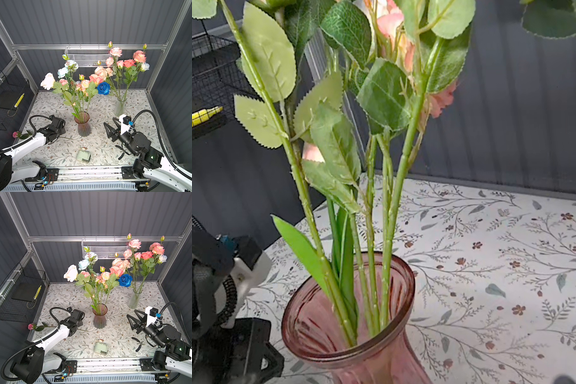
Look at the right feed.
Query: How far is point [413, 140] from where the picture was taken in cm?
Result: 25.8
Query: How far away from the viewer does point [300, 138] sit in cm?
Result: 32.1
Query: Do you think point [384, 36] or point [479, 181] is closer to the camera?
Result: point [384, 36]
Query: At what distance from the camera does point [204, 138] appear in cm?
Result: 79.8
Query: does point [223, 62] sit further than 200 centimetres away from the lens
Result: No.
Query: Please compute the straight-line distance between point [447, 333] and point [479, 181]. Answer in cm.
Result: 38.4
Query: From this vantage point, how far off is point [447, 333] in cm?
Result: 54.4
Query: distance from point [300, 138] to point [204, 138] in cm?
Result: 54.9
